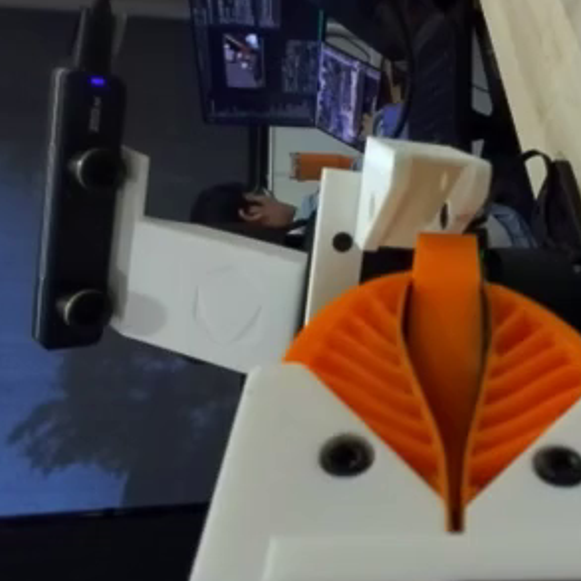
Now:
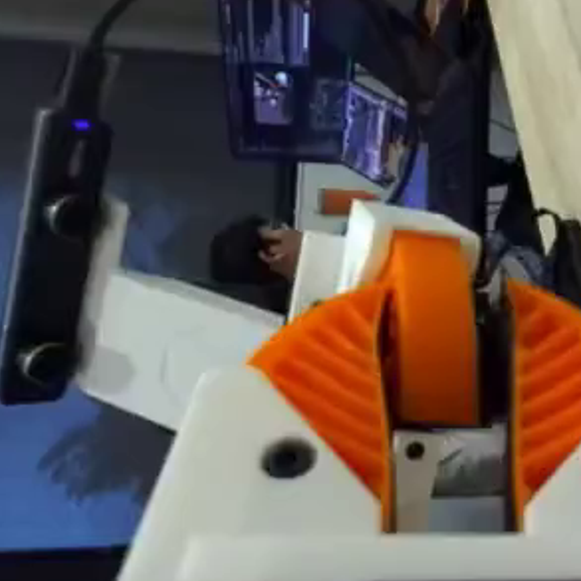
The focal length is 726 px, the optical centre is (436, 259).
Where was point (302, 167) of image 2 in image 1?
[273, 132]
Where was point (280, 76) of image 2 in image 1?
[251, 38]
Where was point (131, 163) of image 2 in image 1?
hidden
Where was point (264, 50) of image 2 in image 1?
[234, 11]
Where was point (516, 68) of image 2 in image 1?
[500, 15]
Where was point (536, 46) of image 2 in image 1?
out of view
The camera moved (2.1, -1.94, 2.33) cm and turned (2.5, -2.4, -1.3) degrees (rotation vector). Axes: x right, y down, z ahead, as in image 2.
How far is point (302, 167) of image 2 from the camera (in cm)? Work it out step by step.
Same point in image 1: (273, 132)
Lens distortion: small
Corrected for the turn = (273, 132) rotated by (-2.5, 2.4, 1.3) degrees = (308, 162)
Shift in x = 308 - 302 = 6 px, too small to triangulate
Estimated depth ~ 231.8 cm
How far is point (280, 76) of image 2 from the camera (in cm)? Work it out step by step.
Same point in image 1: (251, 38)
Lens distortion: small
Corrected for the turn = (251, 38) rotated by (-2.5, 2.4, 1.3) degrees = (290, 70)
Shift in x = 290 - 280 = 10 px
Pixels from centre = 290 - 436 = -146 px
Depth = (focal length * move right - pixels from centre * move ahead) / shift = (726 * 2.1 - (-146) * 2.33) / 10 = (1524.6 - (-340.18)) / 10 = 1864.78 / 10 = 186.5 cm
